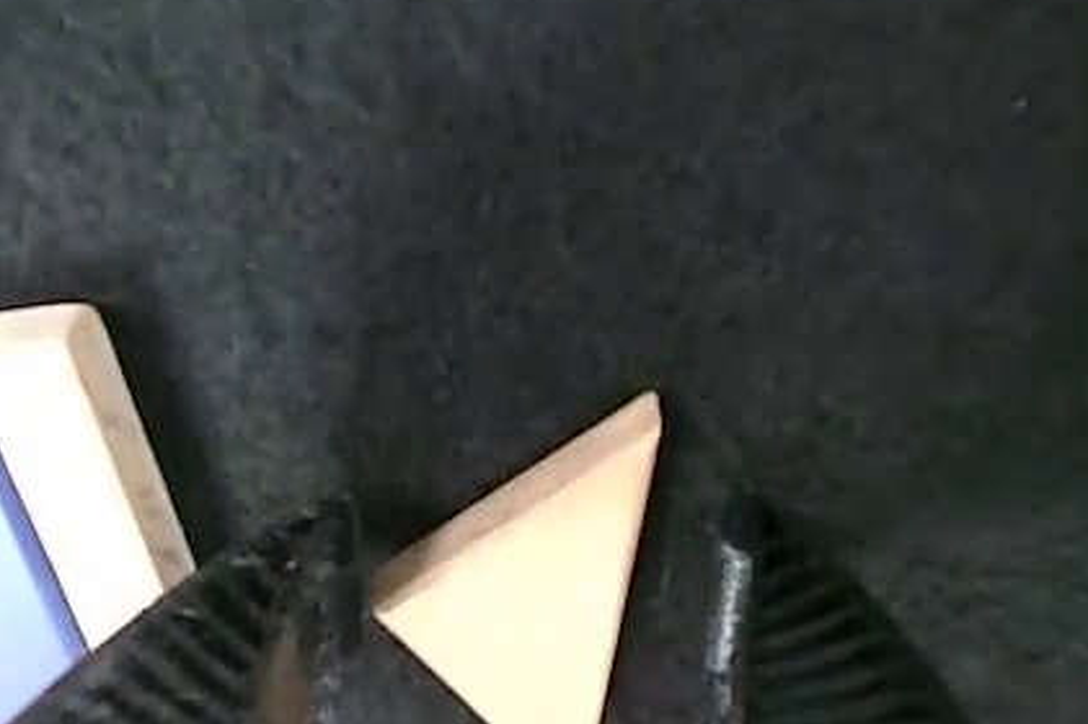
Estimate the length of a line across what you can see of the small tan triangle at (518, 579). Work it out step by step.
Physical span ≈ 2.4 cm
Endpoints: (399, 555), (624, 602)
Span in pixels = √((624 − 399)² + (602 − 555)²) = 230 px
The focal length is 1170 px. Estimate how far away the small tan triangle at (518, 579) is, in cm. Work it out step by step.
Distance from the camera = focal length × physical span / span in pixels = 1170 × 2.4 / 230 = 12.2 cm
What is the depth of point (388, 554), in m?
0.124
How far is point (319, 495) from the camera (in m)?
0.121
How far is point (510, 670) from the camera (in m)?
0.123
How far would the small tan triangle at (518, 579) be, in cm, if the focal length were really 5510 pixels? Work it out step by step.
Distance from the camera = focal length × physical span / span in pixels = 5510 × 2.4 / 230 = 57.5 cm
